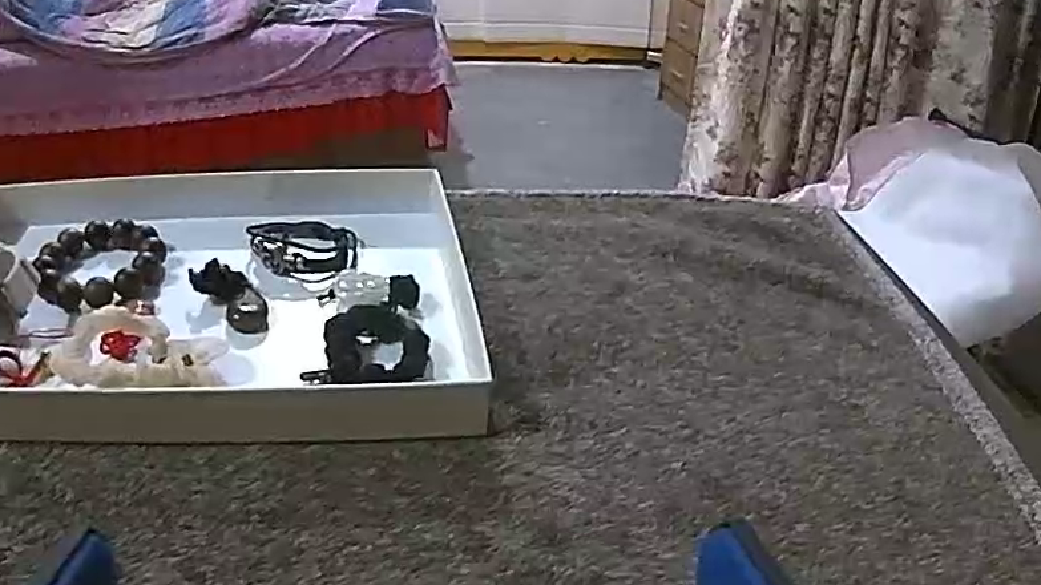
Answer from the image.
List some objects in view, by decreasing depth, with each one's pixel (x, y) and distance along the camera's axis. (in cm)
- black hair tie: [310, 253], 50.0 cm
- black hair tie: [246, 313], 45.2 cm
- black hair tie: [352, 335], 43.4 cm
- beige scrunchie: [161, 362], 39.4 cm

